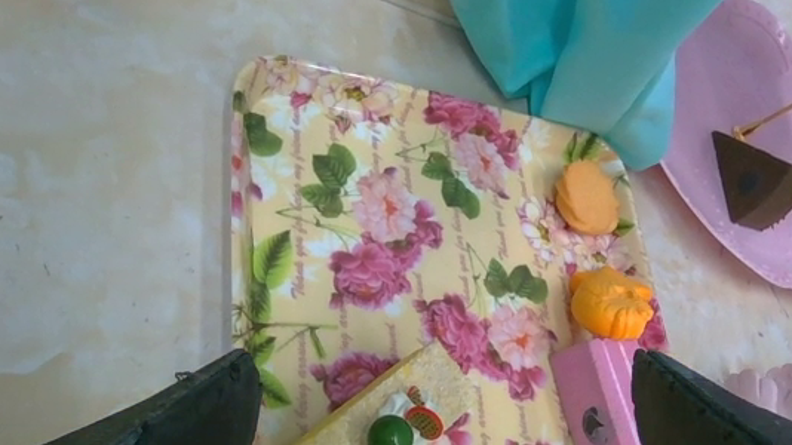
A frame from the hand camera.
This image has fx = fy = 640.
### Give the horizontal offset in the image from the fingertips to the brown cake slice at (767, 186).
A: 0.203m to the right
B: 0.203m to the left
A: 0.203m to the right

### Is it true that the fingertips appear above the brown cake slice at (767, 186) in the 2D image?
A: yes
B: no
B: no

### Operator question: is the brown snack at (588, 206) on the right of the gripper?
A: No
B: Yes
B: Yes

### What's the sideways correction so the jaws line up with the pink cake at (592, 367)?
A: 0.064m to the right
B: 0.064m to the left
A: 0.064m to the right

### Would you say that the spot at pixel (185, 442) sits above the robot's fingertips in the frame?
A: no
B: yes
A: no

